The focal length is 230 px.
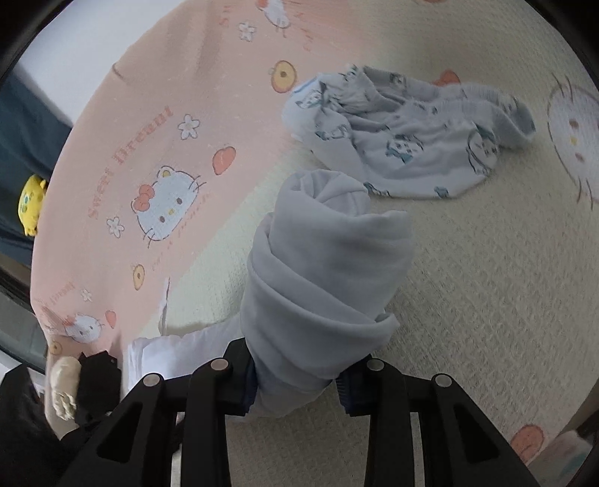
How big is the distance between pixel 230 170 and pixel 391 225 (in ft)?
1.22

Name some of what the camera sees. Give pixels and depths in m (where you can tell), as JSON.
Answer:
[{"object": "printed garment", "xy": [412, 150]}, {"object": "white garment", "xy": [326, 270], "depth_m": 0.079}, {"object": "mat", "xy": [487, 300], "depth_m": 0.093}]

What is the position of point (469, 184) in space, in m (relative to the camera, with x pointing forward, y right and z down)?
(0.123, 0.119, -0.051)

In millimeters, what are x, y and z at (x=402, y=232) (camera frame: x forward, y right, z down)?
(76, 36, -9)

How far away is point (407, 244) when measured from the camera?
7.8 cm

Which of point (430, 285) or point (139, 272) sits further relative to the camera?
point (139, 272)

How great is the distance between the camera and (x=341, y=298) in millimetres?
80

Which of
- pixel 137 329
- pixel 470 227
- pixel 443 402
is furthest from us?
pixel 137 329

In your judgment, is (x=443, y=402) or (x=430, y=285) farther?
(x=430, y=285)

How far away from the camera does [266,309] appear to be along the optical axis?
0.08m

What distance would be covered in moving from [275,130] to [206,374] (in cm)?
37.8

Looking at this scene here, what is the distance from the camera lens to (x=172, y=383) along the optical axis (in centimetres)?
6.8

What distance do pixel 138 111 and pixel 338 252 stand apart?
560 mm

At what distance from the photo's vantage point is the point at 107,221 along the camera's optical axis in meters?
0.41

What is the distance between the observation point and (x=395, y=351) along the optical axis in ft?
0.38

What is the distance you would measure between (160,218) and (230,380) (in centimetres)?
48.7

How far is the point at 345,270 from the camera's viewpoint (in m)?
0.08

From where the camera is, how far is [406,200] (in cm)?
15.2
